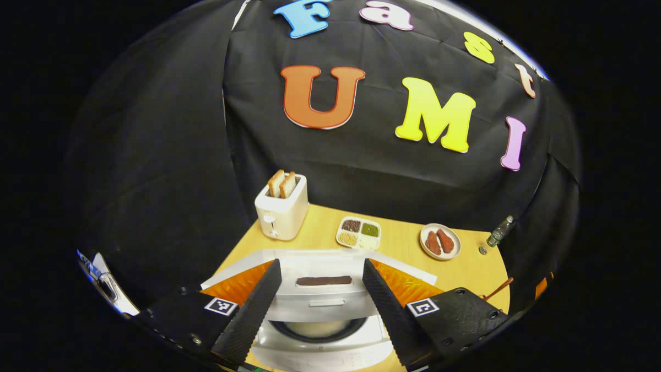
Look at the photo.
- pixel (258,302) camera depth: 8.0 cm
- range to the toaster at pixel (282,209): 43.9 cm
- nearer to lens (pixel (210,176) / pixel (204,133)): pixel (204,133)
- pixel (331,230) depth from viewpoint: 58.2 cm
